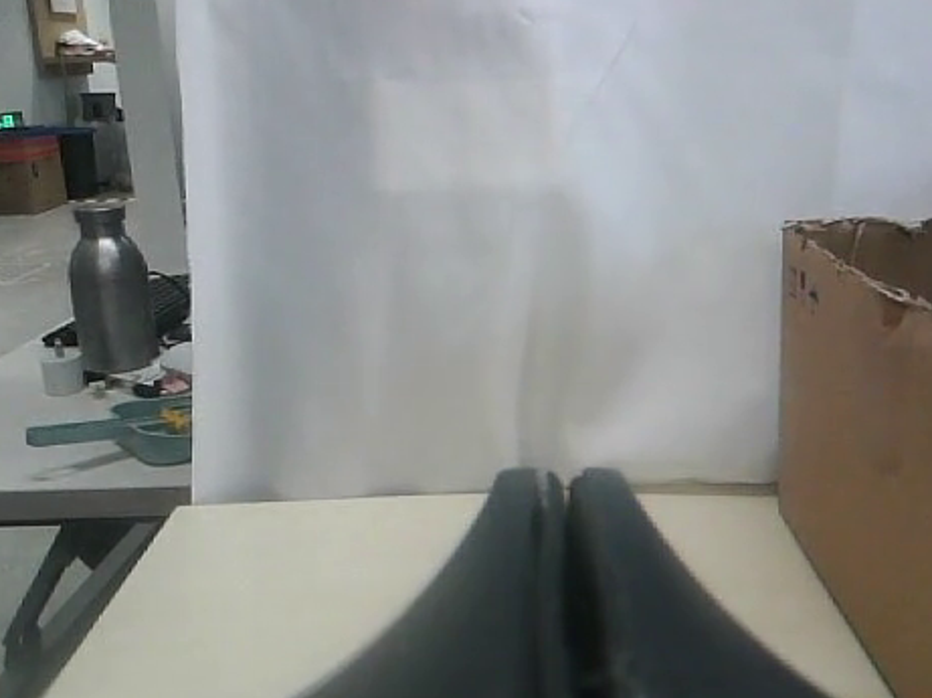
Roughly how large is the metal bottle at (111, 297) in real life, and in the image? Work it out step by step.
Real span ≈ 18.9 cm
Endpoints: (97, 203), (122, 371)
Apparent span = √((122 - 97)² + (371 - 203)²) = 170 px
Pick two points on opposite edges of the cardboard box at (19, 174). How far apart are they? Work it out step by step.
Real span ≈ 39.8 cm
Endpoints: (18, 137), (21, 214)
Apparent span = √((21 - 18)² + (214 - 137)²) = 77 px
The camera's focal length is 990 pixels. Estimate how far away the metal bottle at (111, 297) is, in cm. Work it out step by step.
Depth = focal length × real span / apparent span = 990 × 18.9 / 170 = 110.1 cm
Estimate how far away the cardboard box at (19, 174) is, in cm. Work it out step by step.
Depth = focal length × real span / apparent span = 990 × 39.8 / 77 = 511.7 cm
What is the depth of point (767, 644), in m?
0.549
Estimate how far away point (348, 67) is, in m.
0.665
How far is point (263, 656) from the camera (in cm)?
54.1
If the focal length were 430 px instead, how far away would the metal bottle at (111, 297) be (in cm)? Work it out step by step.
Depth = focal length × real span / apparent span = 430 × 18.9 / 170 = 47.8 cm
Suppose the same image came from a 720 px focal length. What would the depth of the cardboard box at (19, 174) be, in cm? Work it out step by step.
Depth = focal length × real span / apparent span = 720 × 39.8 / 77 = 372.2 cm
